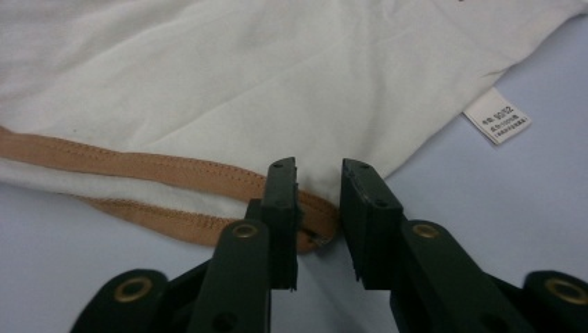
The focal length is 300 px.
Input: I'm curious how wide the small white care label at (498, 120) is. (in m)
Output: about 0.023 m
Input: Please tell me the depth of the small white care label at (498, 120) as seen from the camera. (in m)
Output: about 0.142 m
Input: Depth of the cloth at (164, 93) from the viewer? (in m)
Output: about 0.151 m
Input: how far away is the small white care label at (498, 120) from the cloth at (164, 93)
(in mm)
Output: about 163 mm
